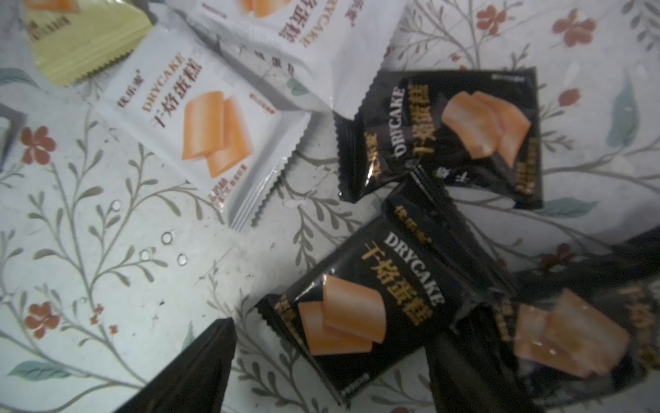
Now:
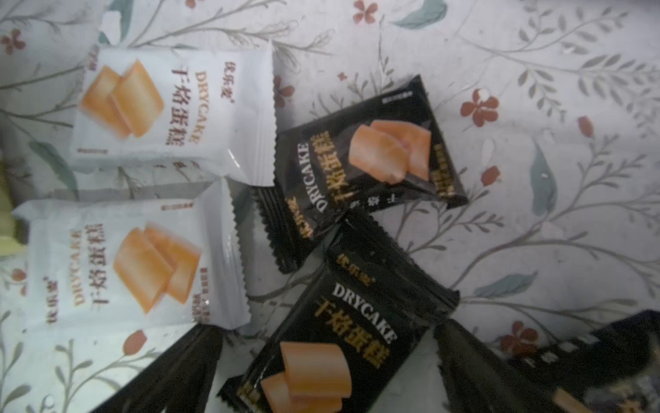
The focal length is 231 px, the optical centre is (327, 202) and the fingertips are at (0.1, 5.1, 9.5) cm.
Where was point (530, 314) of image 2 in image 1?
[579, 240]
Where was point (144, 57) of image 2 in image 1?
out of view
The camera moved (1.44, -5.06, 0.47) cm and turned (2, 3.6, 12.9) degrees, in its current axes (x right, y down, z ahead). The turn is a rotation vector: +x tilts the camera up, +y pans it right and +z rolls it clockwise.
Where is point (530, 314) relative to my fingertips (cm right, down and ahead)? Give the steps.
Same point in image 1: (579, 240)
Lens distortion: small
Without the rotation = (579, 240) rotated by (-2, -3.6, -12.9) degrees = (553, 193)
Shift in y = 193 - 314 = -121 px
Pixels from centre = 193 - 202 = -9 px
Depth = (focal length · move down - pixels from centre · move ahead) / shift = (231 · (-5.06) - (-9) · 0.47) / (-121) = (-1168.86 - (-4.23)) / (-121) = -1164.63 / (-121) = 9.6 cm
Right of the camera ≈ 8.4 cm
Down from the camera ≈ 4.4 cm
Offset = (right, down, depth) - fingertips = (8.4, 4.4, 9.6) - (0.1, 5.1, 9.5) = (8.3, -0.7, 0.1) cm
Between the fingers? no
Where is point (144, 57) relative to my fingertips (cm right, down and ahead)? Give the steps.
Same point in image 1: out of view, so can't triangulate
Depth by eye ≈ 9.8 cm
Right of the camera ≈ -7.8 cm
Down from the camera ≈ -5.7 cm
Offset = (right, down, depth) - fingertips = (-7.8, -5.7, 9.8) - (0.1, 5.1, 9.5) = (-7.9, -10.8, 0.3) cm
Between the fingers? no
